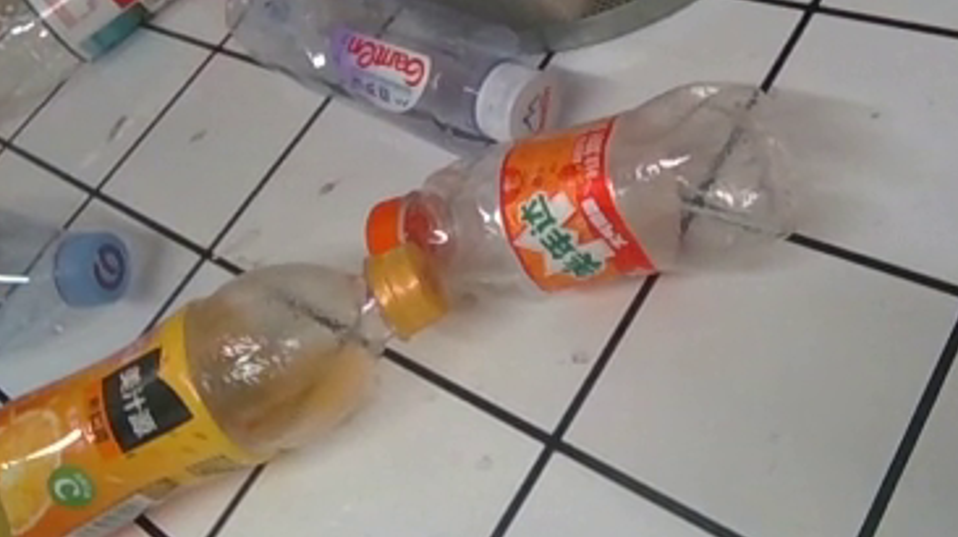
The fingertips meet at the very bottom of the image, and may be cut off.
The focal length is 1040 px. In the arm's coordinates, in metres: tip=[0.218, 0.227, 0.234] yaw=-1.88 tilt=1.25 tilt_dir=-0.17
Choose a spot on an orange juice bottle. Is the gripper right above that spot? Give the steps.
Orange juice bottle: at (260, 365)
Where the gripper would land: below the picture
Gap right in the picture ≈ -0.155 m
Gap up in the picture ≈ 0.144 m
Picture right, in the arm's axes = (cos(yaw), sin(yaw)) = (cos(-1.88), sin(-1.88)) = (-0.304, -0.953)
Picture up, in the arm's axes = (-sin(yaw), cos(yaw)) = (0.953, -0.304)
Move = gap right * picture right + gap up * picture up = -0.155 * (-0.304, -0.953) + 0.144 * (0.953, -0.304) = (0.184, 0.104) m
New position = tip + move = (0.218, 0.227) + (0.184, 0.104) = (0.402, 0.331) m
Distance to move = sqrt(0.184^2 + 0.104^2) = 0.211 m
Lined up (within 0.02 m)? 0.211 >= 0.02, so no
